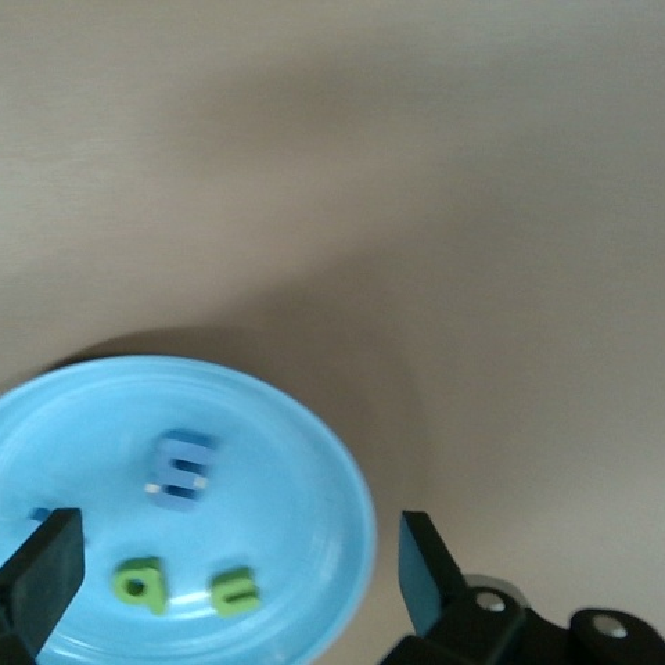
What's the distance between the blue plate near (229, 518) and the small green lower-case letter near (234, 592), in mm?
I'd say 41 millimeters.

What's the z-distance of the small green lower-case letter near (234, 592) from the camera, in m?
Roughly 0.271 meters.

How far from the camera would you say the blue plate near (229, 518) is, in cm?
Close to 26.4 centimeters.

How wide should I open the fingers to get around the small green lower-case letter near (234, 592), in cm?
roughly 2.3 centimeters

